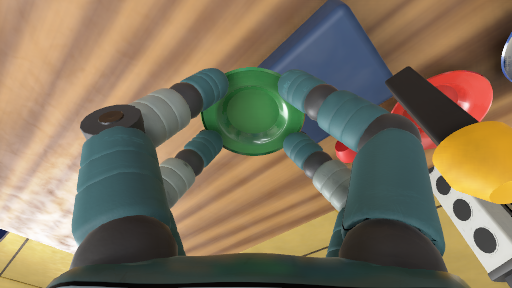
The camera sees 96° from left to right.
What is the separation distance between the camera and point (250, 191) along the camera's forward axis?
417mm

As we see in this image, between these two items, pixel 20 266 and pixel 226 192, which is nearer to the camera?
pixel 226 192

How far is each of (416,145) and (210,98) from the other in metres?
0.077

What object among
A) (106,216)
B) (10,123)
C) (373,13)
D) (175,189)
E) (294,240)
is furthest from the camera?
(294,240)

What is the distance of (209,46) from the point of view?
0.259 metres

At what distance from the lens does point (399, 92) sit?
0.150 metres

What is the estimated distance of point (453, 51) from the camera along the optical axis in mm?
251

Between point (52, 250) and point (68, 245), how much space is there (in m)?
2.835

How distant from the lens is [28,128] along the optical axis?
0.345 meters

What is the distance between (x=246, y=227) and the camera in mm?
494

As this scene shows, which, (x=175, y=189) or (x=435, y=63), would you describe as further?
(x=435, y=63)

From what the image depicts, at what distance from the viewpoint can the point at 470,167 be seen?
9.4 cm

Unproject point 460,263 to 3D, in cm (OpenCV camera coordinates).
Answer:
(209.2, 122.2, 236.7)

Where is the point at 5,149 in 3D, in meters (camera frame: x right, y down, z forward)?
(-0.407, 0.009, 0.376)

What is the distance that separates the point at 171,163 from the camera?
111mm

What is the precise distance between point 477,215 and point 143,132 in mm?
779

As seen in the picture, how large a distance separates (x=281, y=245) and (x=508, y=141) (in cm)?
242.1

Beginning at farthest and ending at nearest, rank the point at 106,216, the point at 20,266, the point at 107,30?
1. the point at 20,266
2. the point at 107,30
3. the point at 106,216

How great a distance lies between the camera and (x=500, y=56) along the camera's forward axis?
253 mm

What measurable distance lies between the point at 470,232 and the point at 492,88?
518mm

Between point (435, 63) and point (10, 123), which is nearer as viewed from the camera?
point (435, 63)

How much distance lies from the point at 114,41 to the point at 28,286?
4922 millimetres

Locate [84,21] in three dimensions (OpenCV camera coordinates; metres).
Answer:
(-0.184, -0.131, 0.248)
